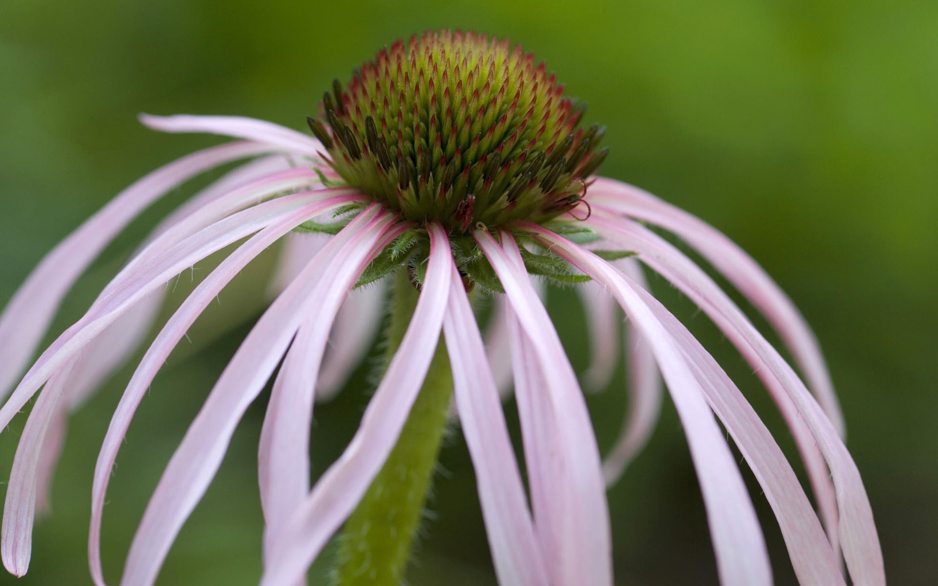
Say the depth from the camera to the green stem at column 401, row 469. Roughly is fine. 116 mm.
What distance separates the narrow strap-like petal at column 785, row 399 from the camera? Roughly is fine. 117 mm.
